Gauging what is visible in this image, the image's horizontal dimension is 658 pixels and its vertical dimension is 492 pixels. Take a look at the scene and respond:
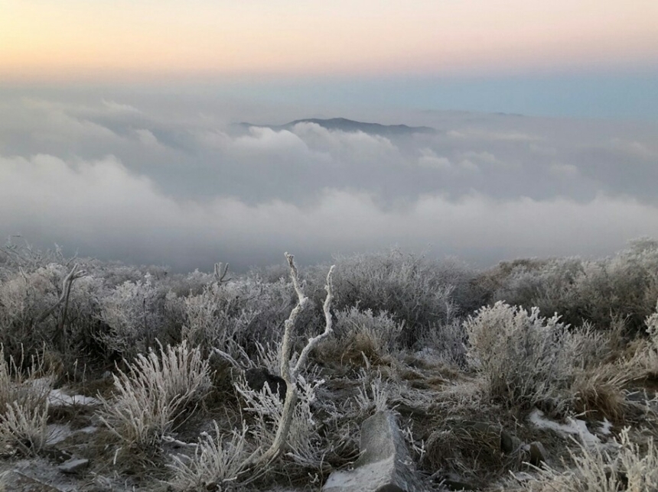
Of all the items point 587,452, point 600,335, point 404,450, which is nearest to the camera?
point 587,452

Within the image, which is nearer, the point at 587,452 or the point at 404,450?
the point at 587,452

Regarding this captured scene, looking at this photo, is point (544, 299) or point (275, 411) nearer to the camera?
point (275, 411)

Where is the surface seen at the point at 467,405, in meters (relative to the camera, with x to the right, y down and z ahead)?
(1.14, 1.31, 4.14)

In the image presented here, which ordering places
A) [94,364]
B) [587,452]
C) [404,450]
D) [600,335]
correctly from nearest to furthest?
[587,452]
[404,450]
[94,364]
[600,335]

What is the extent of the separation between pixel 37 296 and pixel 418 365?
4609mm

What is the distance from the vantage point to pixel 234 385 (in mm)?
4262

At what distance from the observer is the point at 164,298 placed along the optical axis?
22.6 ft

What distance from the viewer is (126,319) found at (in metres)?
5.55

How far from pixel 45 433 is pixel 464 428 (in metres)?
3.08

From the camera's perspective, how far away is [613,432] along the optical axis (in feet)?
13.6

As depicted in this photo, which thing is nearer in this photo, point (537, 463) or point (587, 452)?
point (587, 452)

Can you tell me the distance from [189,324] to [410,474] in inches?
128

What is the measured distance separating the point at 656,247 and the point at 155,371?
1243 centimetres

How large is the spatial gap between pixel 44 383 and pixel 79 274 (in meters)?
1.63

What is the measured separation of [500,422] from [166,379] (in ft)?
8.77

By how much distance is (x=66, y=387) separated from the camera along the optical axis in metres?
4.72

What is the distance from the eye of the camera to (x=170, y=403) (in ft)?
12.6

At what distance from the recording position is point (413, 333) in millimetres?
8984

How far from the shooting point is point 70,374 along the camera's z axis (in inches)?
201

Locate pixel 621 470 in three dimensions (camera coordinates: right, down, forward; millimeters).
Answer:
(1486, 1144, 2559)

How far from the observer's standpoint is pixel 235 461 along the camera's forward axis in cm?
315

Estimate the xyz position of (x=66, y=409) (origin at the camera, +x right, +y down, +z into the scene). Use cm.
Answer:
(-220, 137, 421)
